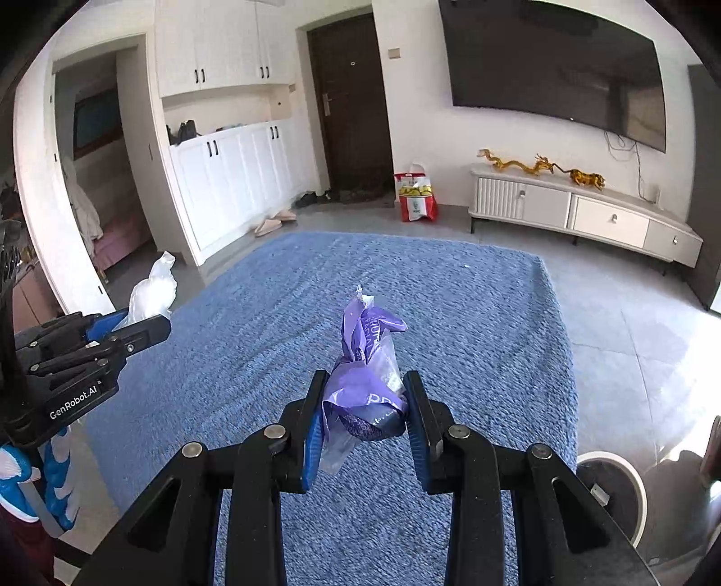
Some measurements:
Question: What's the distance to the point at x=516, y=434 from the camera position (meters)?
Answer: 0.193

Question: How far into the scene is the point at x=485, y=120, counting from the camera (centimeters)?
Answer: 135.0

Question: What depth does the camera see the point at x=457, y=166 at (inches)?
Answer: 64.6

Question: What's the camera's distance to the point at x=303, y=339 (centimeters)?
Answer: 32.6

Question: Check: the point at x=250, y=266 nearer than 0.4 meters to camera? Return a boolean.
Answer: false

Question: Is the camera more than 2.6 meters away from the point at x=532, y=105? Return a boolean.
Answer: false

